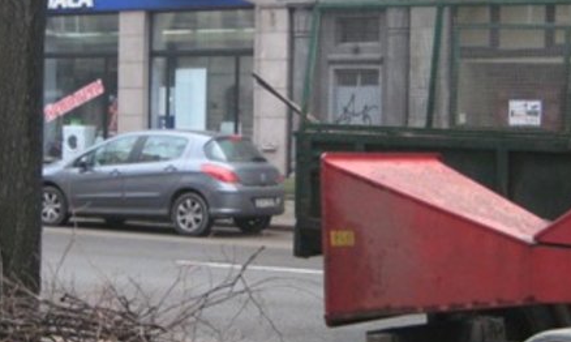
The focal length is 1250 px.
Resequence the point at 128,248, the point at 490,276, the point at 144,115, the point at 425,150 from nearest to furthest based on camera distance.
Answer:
the point at 490,276, the point at 425,150, the point at 128,248, the point at 144,115

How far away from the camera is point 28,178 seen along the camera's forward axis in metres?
8.34

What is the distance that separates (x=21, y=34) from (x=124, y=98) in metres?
18.2

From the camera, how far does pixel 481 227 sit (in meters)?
6.39

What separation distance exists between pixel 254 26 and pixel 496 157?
56.9 ft

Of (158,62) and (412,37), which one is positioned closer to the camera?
(412,37)

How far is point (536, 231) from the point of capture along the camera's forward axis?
646 cm

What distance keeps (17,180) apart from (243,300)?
3.54 m

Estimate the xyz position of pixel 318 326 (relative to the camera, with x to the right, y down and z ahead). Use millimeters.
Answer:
(275, 1287, 10315)

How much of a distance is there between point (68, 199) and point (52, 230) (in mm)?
689

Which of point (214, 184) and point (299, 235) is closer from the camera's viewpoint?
point (299, 235)

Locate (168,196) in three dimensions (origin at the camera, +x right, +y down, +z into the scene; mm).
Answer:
(-1743, 380, 18663)

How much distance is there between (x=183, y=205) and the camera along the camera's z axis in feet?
60.9

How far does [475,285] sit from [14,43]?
3602 mm

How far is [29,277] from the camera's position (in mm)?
8302

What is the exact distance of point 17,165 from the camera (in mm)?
8273

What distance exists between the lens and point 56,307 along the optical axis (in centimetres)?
746

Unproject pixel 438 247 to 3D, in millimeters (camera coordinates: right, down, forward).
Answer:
(796, 396, 6484)

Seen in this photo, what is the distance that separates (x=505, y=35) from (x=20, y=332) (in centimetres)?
347

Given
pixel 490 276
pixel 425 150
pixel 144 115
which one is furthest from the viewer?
pixel 144 115

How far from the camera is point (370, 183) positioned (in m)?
6.69

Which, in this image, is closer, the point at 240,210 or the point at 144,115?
the point at 240,210

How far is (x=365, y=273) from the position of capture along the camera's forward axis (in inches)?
266
